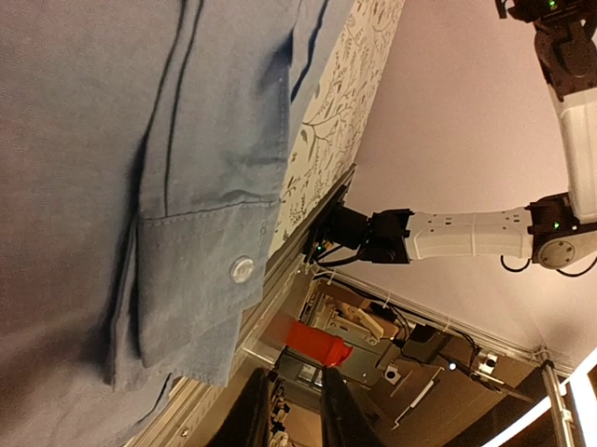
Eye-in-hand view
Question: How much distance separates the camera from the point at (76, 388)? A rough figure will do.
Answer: 7 cm.

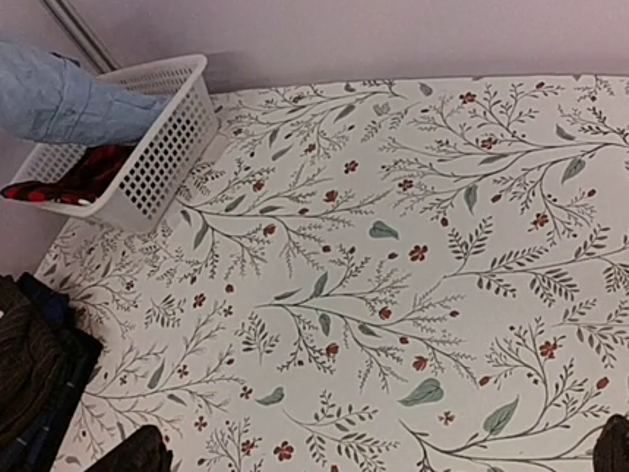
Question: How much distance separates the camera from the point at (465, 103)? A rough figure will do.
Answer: 50 cm.

